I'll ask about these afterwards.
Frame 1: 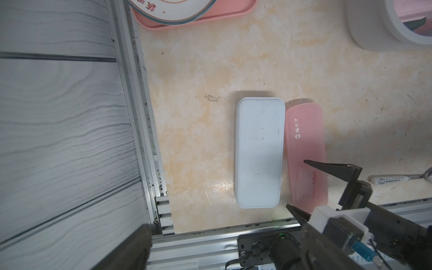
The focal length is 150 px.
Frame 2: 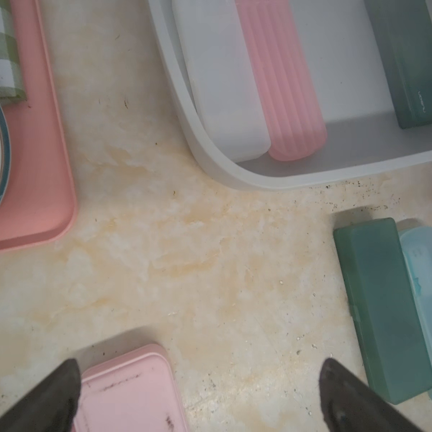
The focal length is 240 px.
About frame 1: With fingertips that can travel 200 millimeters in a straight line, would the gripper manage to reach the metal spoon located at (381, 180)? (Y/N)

N

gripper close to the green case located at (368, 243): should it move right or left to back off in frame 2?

left

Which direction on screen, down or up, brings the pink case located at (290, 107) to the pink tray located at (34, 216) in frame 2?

down

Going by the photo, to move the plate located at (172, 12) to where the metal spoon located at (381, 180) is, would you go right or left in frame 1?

right

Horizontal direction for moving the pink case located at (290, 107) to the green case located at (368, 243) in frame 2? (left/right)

right

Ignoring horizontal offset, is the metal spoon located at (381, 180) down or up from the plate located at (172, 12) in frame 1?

down

